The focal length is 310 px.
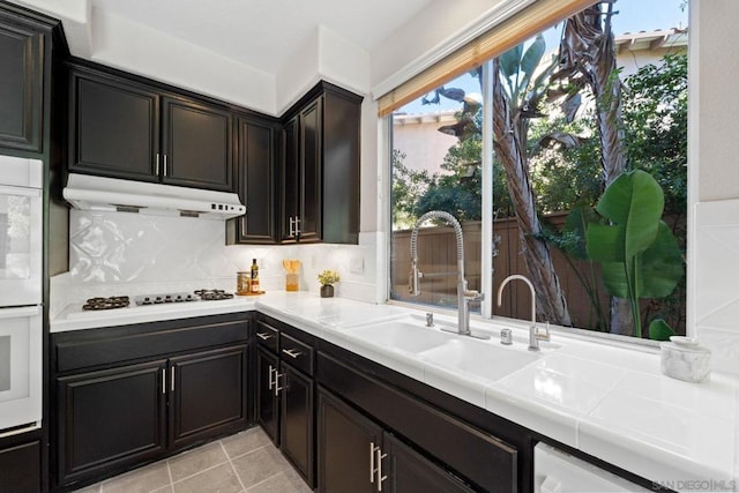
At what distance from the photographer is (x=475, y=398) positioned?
2.88 ft

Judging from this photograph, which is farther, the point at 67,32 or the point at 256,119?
the point at 256,119

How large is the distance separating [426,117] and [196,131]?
1.65 metres

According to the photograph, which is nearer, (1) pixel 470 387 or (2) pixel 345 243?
(1) pixel 470 387

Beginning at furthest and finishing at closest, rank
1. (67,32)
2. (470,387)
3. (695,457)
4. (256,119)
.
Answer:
(256,119)
(67,32)
(470,387)
(695,457)

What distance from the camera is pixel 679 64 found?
1.12 m

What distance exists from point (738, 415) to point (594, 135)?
1.06 meters

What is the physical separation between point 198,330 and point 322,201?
1151 mm

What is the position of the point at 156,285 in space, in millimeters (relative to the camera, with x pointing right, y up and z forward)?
(-1621, -299, 2393)

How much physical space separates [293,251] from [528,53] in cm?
240

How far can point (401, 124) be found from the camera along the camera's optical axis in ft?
7.14

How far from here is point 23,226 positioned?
1.46 meters

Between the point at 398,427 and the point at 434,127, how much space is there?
165 centimetres

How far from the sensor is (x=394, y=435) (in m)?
1.14

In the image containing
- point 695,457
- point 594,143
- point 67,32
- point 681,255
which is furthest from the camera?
point 67,32

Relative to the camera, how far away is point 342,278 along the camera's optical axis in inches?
97.8

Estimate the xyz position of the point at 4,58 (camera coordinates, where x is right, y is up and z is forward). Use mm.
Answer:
(-1696, 874, 1460)

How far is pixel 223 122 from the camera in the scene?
2400 millimetres

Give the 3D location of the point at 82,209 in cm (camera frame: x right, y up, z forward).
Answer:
(-195, 25, 214)

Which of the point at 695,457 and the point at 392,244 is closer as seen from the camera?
the point at 695,457

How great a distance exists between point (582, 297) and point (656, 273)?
270 millimetres

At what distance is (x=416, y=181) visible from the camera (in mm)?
2082

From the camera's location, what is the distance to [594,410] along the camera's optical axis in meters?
0.72
